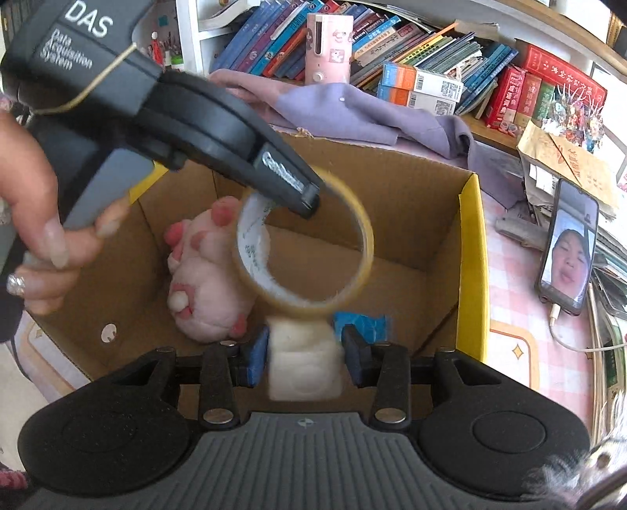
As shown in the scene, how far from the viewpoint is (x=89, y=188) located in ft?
0.266

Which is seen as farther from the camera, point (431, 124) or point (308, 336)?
point (431, 124)

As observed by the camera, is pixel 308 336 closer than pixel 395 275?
Yes

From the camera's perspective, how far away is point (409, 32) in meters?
0.390

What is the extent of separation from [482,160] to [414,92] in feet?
0.563

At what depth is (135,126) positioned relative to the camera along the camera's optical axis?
0.073 m

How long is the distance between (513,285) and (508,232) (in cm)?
7.9

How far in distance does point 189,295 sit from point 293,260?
4.60 inches

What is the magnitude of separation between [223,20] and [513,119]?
0.626 m

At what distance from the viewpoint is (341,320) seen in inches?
8.35

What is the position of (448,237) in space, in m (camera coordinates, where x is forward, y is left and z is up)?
(0.210, -0.113, 0.019)

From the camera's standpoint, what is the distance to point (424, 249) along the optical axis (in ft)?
0.798

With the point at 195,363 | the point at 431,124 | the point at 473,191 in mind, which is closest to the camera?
the point at 195,363

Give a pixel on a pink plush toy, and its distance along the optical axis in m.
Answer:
[208,286], 0.184 m

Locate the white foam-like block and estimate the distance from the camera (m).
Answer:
(304, 365), 0.116 m

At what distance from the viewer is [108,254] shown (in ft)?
0.587

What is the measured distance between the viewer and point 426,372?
0.083m

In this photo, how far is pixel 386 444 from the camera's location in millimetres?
48

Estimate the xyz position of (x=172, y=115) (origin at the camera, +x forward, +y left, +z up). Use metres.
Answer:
(0.070, 0.037, 0.041)
